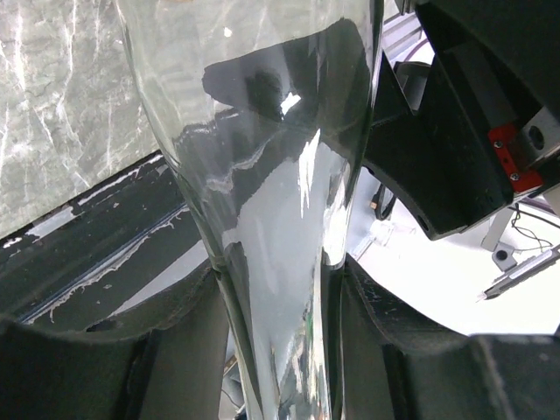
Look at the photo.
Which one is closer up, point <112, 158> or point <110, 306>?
point <112, 158>
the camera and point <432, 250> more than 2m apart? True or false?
false
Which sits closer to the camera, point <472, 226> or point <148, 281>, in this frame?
point <472, 226>
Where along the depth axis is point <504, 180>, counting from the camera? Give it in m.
0.101m
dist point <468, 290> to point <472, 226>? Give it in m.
0.821m
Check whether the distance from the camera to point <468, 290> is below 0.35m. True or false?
false
